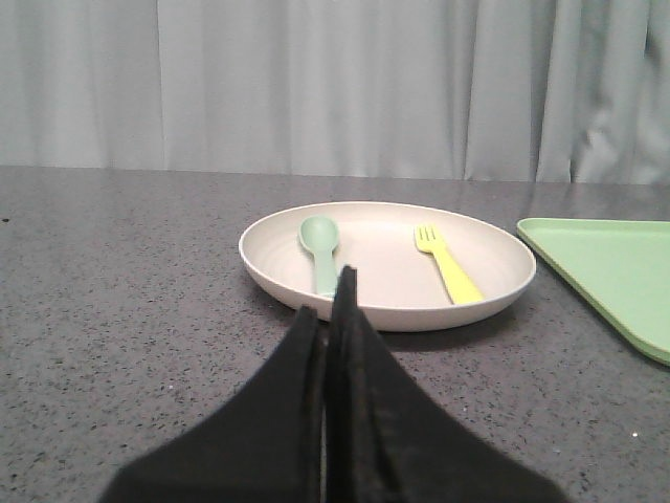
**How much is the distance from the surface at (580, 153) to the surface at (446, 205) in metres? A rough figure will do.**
~0.29 metres

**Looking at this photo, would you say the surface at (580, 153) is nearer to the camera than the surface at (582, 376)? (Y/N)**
N

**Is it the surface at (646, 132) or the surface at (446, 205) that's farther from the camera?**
The surface at (646, 132)

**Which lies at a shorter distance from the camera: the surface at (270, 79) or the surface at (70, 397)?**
The surface at (70, 397)

